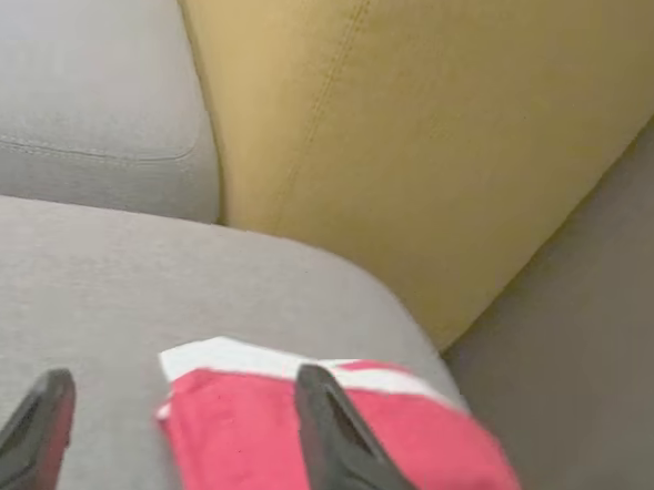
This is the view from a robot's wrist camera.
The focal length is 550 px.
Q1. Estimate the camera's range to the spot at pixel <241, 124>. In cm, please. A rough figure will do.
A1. around 52 centimeters

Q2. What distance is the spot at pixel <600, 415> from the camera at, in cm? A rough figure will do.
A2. around 61 centimeters

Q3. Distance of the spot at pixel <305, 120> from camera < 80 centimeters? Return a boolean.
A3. true

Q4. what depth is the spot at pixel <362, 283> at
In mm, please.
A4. around 440 millimeters

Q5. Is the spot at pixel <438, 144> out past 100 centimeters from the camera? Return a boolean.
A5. false

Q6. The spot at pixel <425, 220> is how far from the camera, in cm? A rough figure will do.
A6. around 53 centimeters

